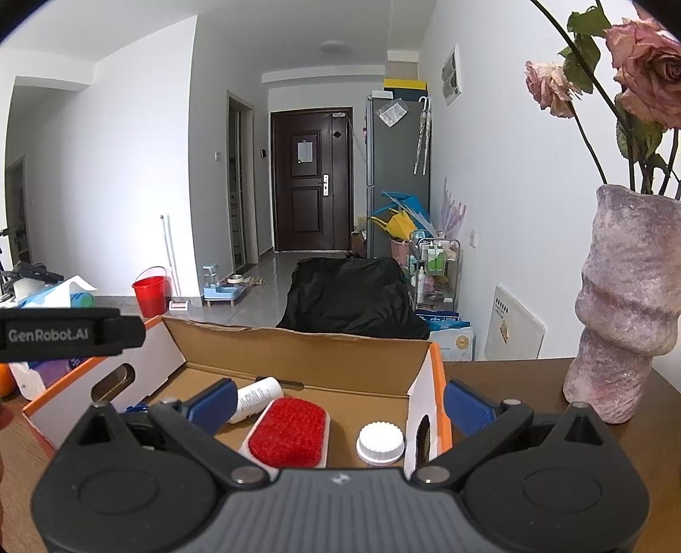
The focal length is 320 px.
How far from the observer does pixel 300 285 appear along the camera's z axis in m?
1.336

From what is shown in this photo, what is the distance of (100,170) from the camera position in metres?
2.182

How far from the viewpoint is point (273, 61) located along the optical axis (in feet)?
10.096

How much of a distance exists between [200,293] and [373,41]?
3265 mm

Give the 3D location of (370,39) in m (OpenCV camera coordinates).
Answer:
(0.319, -2.957, 2.552)

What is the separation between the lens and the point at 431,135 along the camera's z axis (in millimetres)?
2396

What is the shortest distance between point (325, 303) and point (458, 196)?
3.645ft

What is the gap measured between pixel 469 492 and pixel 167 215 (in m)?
2.879

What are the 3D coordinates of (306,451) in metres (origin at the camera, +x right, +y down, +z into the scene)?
(-0.023, 0.093, 0.188)

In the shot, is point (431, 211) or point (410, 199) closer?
point (410, 199)

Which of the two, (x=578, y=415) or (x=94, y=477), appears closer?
(x=94, y=477)

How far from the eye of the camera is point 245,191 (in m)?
3.620

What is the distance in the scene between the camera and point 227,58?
2.415 metres

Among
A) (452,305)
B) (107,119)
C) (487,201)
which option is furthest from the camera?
(107,119)

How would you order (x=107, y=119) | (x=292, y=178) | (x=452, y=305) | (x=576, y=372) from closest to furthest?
(x=576, y=372) < (x=452, y=305) < (x=107, y=119) < (x=292, y=178)

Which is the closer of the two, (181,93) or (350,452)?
(350,452)

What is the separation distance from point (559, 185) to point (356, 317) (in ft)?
3.152

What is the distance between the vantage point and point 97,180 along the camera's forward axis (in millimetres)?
2220

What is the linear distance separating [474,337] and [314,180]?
356.6 centimetres

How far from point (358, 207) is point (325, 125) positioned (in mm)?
1310

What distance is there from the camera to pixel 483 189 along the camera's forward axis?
1.356 metres

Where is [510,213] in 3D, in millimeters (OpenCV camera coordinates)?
(657, -367, 1070)

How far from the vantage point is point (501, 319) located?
3.776ft
